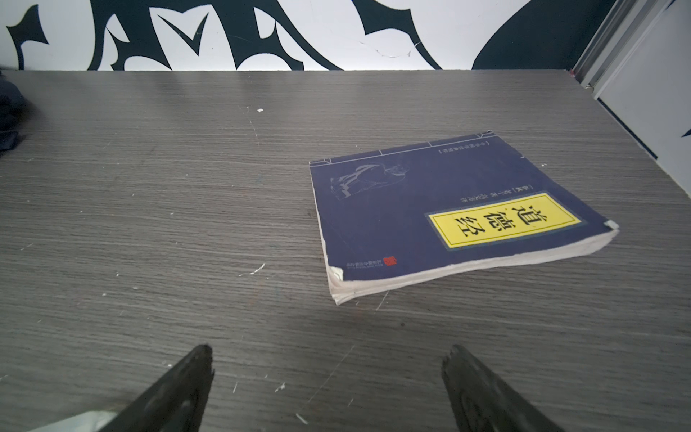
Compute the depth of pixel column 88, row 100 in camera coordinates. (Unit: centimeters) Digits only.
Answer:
36.2
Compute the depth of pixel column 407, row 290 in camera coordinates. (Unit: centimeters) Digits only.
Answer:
16.2
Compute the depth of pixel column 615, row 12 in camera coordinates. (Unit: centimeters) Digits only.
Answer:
30.0
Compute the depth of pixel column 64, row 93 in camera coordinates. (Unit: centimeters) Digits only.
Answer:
38.2
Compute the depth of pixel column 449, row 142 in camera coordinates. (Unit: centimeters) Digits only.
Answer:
23.8
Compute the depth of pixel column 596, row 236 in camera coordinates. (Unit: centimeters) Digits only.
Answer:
15.0
